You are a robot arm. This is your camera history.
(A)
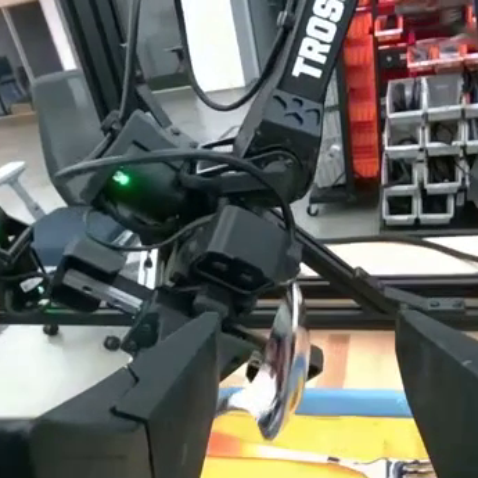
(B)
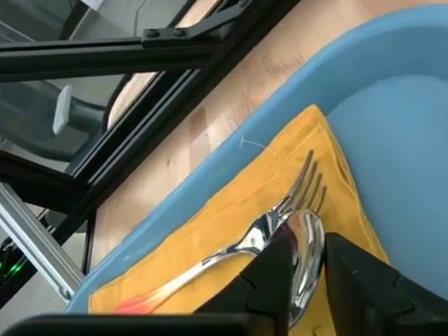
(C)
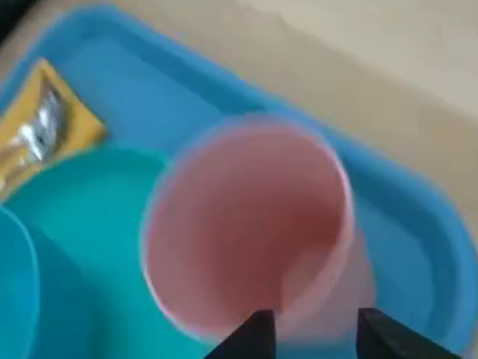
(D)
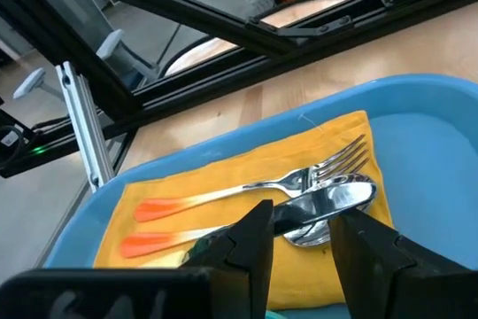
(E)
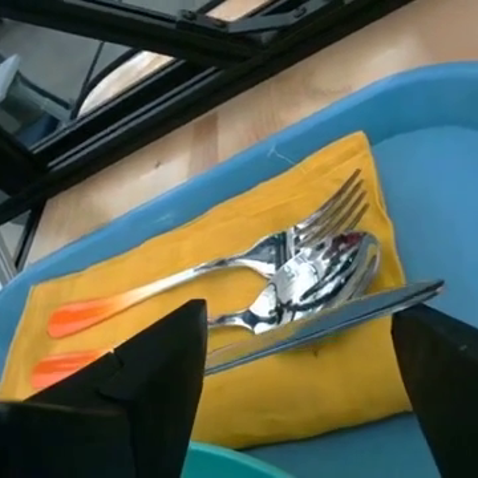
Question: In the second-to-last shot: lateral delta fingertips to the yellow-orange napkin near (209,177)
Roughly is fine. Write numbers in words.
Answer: Left six centimetres.

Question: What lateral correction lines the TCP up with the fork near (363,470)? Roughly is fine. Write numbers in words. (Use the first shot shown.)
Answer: Right six centimetres.

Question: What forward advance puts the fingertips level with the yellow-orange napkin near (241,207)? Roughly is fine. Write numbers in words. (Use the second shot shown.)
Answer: Seven centimetres.

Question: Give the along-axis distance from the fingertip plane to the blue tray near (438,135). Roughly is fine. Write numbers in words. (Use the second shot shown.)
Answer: Four centimetres.

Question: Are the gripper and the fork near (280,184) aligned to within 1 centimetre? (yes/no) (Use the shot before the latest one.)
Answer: No.

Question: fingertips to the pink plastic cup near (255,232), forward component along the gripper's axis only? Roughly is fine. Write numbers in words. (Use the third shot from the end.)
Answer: Eleven centimetres.

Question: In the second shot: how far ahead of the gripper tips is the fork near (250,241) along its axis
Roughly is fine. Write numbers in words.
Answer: Five centimetres.

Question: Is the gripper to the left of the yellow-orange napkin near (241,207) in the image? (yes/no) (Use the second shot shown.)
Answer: No.

